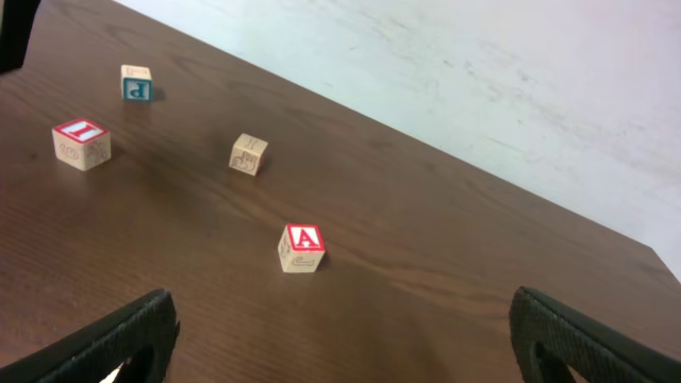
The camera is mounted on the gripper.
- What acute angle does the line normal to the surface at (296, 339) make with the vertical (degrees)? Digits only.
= 0
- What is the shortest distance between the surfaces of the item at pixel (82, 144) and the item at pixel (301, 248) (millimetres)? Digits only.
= 175
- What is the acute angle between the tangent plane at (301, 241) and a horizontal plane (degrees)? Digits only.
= 1
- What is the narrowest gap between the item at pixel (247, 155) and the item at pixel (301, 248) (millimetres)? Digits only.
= 96
